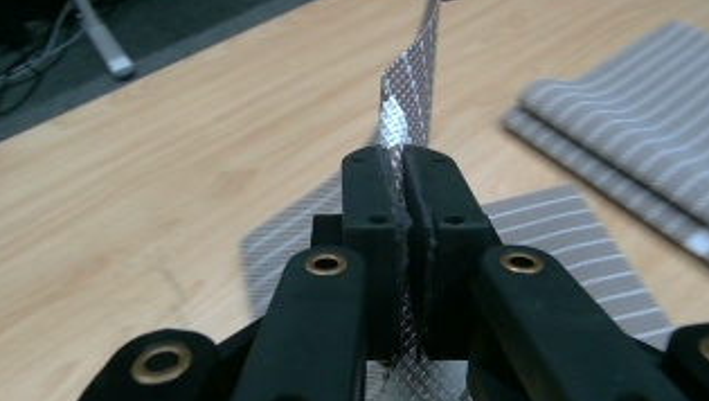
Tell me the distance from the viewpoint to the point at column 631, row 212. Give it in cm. That's 32 centimeters.
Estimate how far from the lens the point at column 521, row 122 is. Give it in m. I'd say 0.37 meters.
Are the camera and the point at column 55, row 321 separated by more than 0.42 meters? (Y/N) N.
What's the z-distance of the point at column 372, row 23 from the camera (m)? The depth is 0.50 meters.
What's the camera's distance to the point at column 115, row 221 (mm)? 352 millimeters from the camera.
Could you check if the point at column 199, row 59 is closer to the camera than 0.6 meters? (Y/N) Y.
